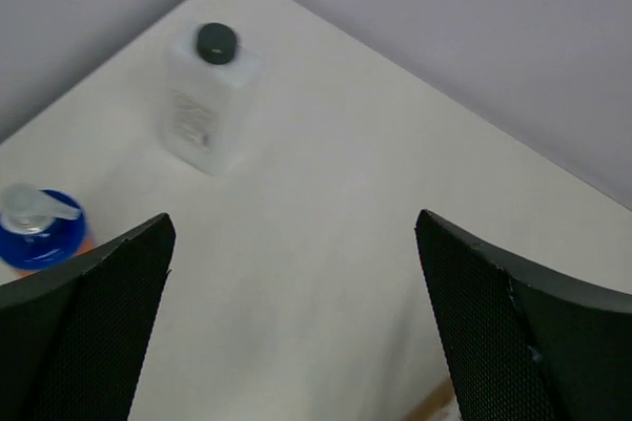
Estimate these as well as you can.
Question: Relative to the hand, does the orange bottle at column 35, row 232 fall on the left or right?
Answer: From what I can see, left.

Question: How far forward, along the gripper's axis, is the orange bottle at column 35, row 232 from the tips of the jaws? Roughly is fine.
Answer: I'd say 0.04 m.

